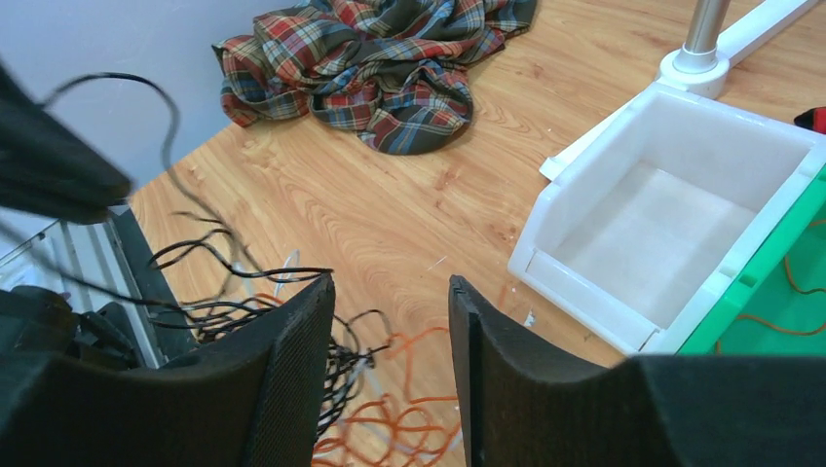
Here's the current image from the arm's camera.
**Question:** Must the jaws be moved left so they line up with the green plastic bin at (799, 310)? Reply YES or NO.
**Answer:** NO

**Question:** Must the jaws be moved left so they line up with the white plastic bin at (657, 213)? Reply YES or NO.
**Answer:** NO

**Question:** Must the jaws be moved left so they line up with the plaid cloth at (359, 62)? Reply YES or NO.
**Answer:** YES

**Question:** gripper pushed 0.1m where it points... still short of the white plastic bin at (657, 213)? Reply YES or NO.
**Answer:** YES

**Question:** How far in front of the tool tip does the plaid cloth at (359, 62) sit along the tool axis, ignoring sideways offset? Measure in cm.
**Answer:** 36.2cm

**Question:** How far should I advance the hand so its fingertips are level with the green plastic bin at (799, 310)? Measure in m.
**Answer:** 0.059m

